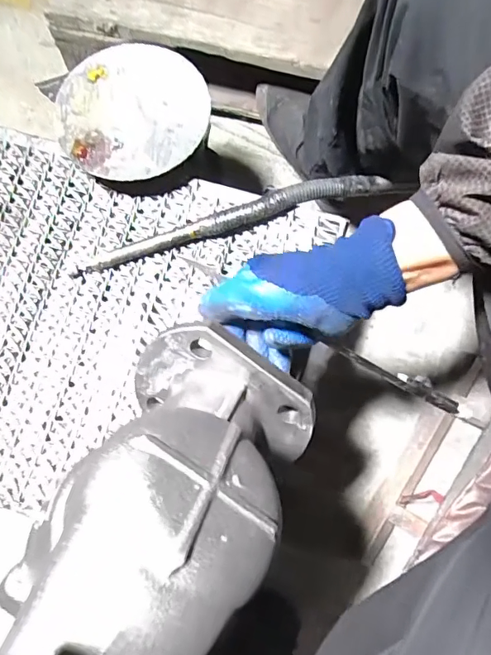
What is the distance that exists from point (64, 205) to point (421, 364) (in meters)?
0.523

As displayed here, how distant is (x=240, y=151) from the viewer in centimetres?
75.4

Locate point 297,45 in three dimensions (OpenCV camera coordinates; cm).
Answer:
(7.0, -37.6, 61.7)

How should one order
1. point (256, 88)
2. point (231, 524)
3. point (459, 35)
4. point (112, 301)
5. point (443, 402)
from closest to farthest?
point (231, 524)
point (459, 35)
point (443, 402)
point (112, 301)
point (256, 88)

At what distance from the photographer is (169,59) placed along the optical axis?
0.508 m

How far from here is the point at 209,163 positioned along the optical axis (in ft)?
2.155

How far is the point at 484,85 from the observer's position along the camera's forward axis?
265 mm

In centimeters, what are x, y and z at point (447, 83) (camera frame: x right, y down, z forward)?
(13.9, -16.7, 31.8)

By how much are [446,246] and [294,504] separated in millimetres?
463

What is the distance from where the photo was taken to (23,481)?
45.6 cm

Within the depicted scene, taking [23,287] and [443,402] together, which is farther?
[23,287]

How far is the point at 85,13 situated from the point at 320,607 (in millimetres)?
839

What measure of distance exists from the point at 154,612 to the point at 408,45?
1.197 feet

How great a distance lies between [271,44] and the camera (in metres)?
0.624

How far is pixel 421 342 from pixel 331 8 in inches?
19.02

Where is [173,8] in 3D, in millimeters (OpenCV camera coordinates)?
(-98, -438, 636)

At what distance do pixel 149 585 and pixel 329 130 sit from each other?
0.435m

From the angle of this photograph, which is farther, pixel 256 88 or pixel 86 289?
pixel 256 88

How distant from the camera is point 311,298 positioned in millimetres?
306

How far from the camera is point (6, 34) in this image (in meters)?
0.796

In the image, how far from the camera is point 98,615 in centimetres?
20.9

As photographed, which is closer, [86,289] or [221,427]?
[221,427]

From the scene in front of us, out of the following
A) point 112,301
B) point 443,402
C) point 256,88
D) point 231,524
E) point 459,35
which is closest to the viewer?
point 231,524
